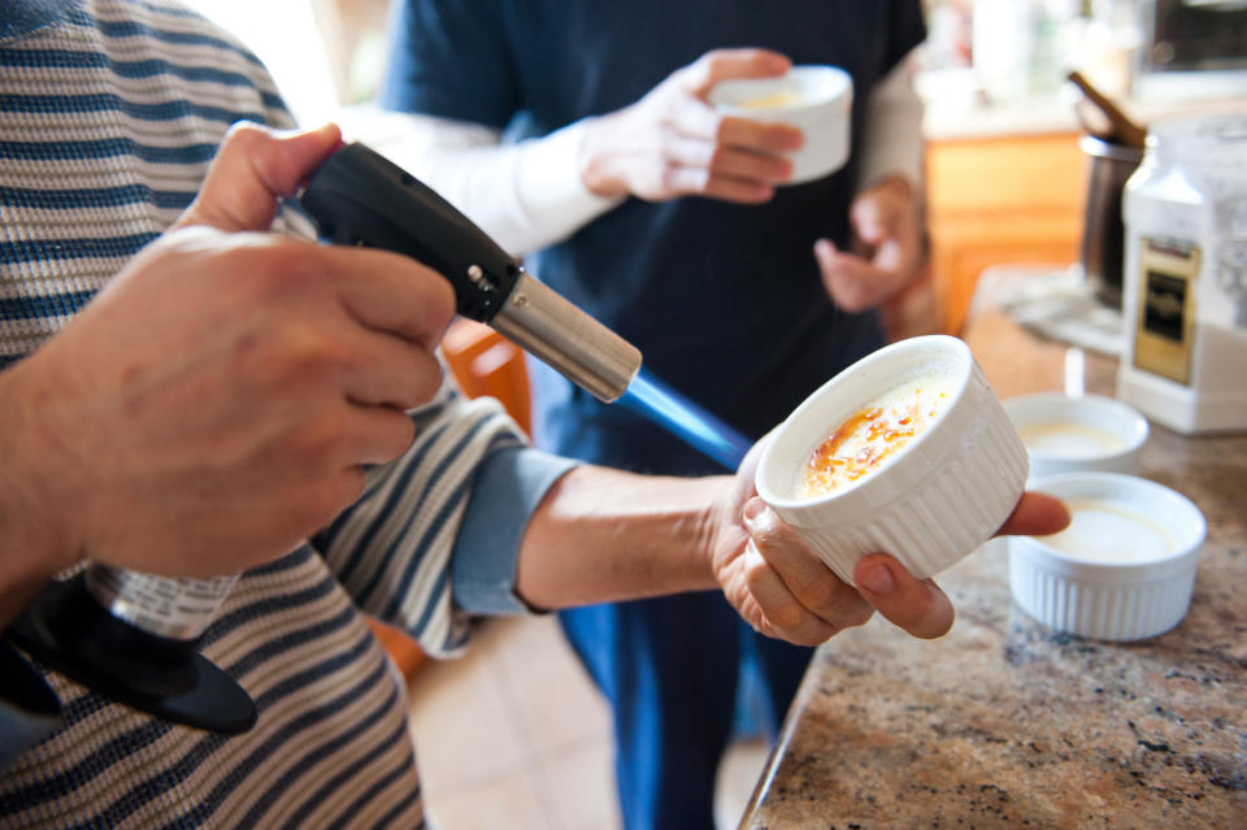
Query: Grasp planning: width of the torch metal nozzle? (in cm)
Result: 2.1cm
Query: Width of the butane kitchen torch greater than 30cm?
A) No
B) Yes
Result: A
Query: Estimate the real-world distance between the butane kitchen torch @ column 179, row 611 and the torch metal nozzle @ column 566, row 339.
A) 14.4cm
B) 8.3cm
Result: A
